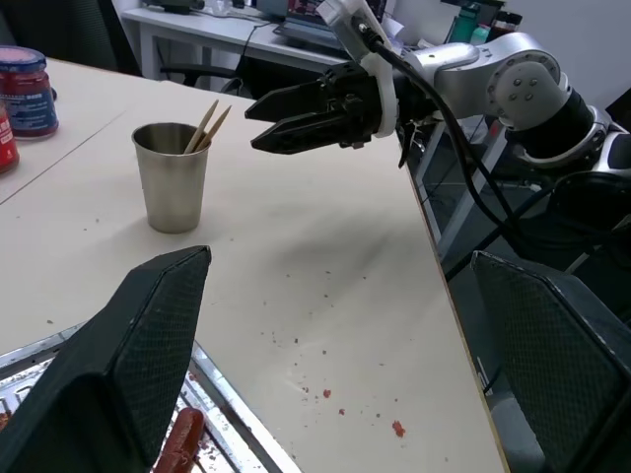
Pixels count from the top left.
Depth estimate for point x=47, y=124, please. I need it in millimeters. 454 mm
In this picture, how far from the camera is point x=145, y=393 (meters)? 0.065 m
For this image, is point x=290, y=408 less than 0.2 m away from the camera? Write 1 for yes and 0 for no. 0
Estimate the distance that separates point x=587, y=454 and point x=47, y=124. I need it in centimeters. 55.4 cm
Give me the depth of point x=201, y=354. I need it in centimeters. 24.7 cm
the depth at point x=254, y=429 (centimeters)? 21.6 cm
